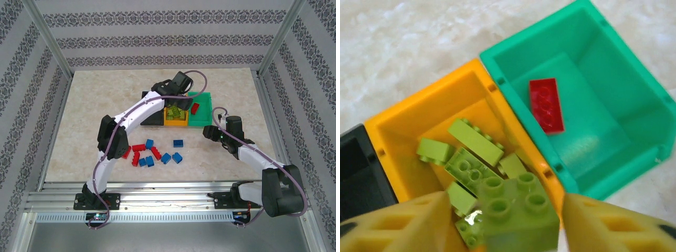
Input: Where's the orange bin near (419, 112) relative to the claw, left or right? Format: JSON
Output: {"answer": "left"}
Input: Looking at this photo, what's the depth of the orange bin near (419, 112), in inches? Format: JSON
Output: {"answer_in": 7.9}
